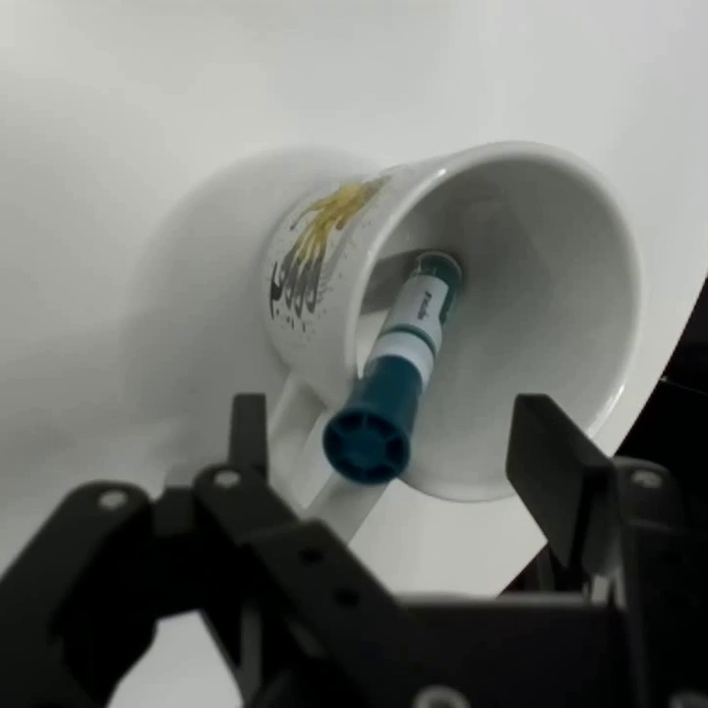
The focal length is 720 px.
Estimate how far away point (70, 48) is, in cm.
21.5
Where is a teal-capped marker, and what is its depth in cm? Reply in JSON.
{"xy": [366, 436], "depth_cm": 14.4}
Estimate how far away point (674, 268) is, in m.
0.323
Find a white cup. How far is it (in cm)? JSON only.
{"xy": [506, 203], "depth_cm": 21.4}
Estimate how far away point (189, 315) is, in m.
0.246
